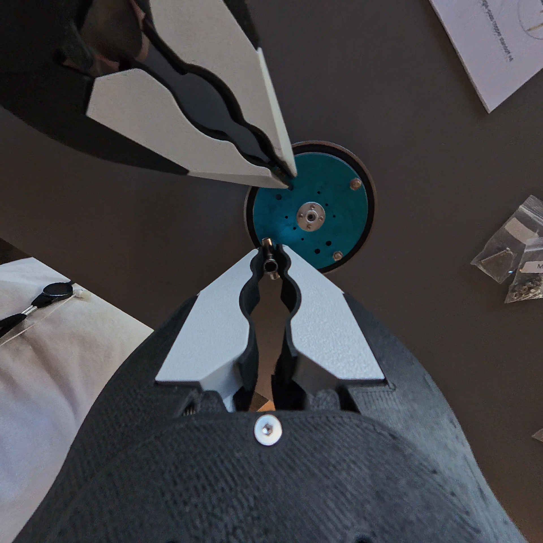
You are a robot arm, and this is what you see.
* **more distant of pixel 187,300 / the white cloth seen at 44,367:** The white cloth seen at 44,367.
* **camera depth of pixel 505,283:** 20.7 centimetres.
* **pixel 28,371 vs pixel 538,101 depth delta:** 10.4 centimetres.
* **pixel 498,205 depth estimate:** 18.2 centimetres.
